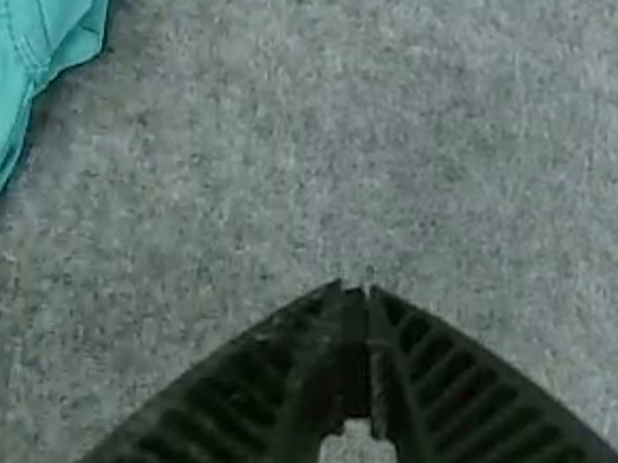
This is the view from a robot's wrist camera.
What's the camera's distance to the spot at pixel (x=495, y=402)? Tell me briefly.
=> Roughly 4.3 inches.
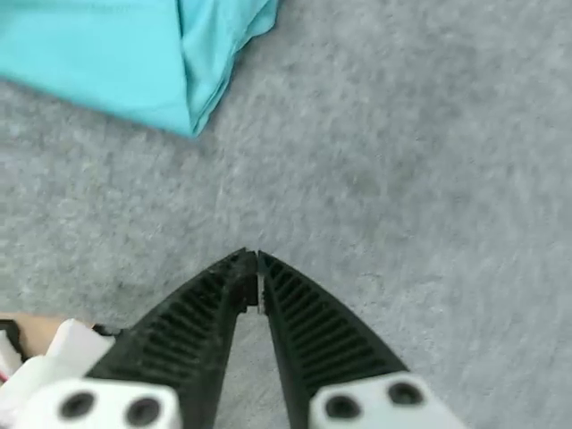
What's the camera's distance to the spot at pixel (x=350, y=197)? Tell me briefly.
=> Roughly 10.7 inches.
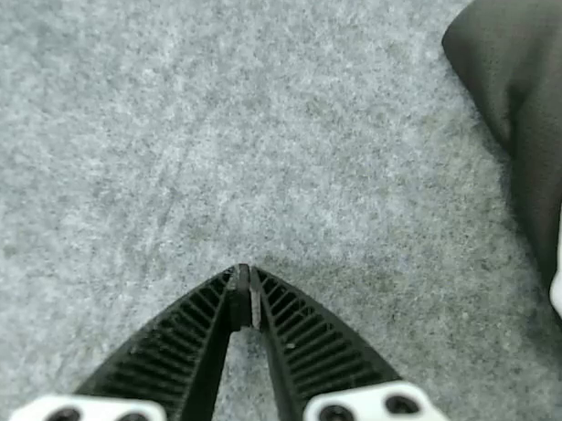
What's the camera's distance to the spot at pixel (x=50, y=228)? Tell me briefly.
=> Roughly 6.2 inches.
